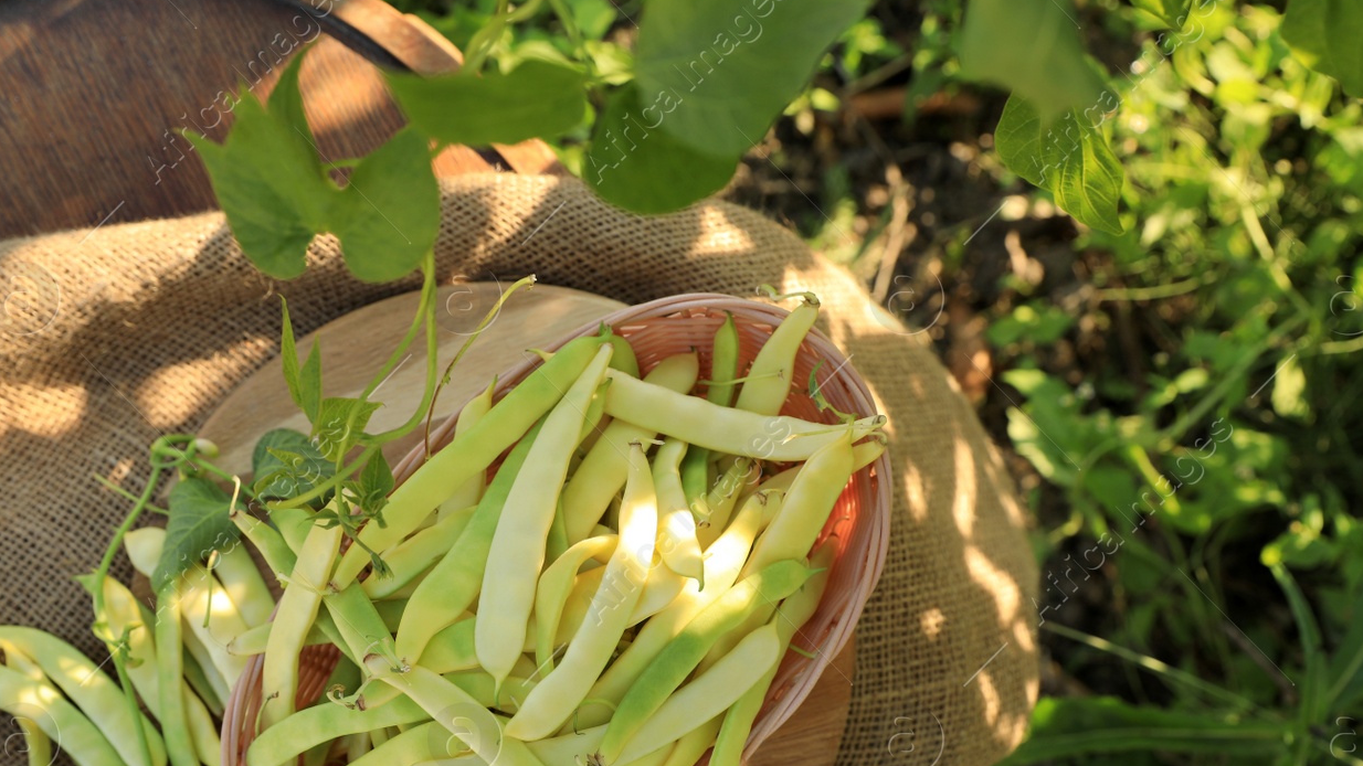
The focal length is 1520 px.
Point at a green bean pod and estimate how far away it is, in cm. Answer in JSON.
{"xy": [531, 528], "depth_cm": 53.3}
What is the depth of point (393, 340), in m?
0.64
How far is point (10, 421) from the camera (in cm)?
64.8
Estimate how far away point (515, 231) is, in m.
0.66
